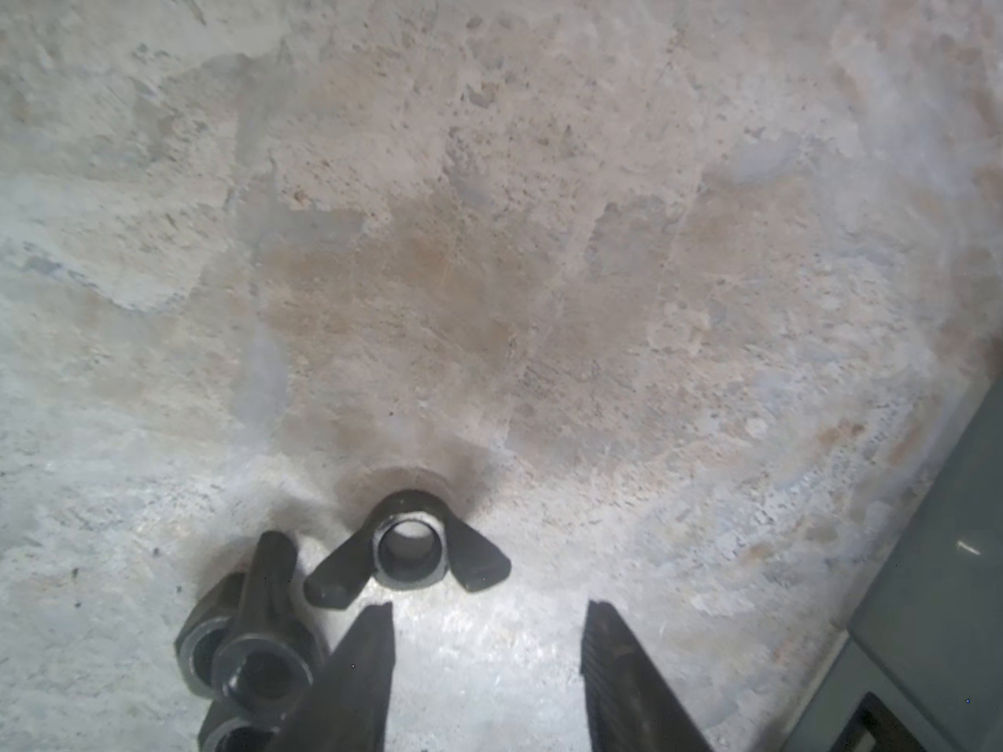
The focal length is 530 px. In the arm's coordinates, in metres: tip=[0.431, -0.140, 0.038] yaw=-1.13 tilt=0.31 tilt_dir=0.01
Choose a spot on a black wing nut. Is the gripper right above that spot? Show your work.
Black wing nut: at (407, 550)
Spot straight below the gripper: (477, 579)
Error right in the picture ≈ -0.014 m
Error up in the picture ≈ 0.001 m
Picture right, in the arm's axes = (cos(yaw), sin(yaw)) = (cos(-1.13), sin(-1.13)) = (0.427, -0.904)
Picture up, in the arm's axes = (-sin(yaw), cos(yaw)) = (0.904, 0.427)
Move = error right * picture right + error up * picture up = -0.014 * (0.427, -0.904) + 0.001 * (0.904, 0.427) = (-0.005, 0.013) m
Goal = tip + move = (0.431, -0.140) + (-0.005, 0.013) = (0.426, -0.127) m
Distance to move = sqrt((-0.005)^2 + 0.013^2) = 0.014 m
Lined up (within 0.02 m)? 0.014 < 0.02, so yes
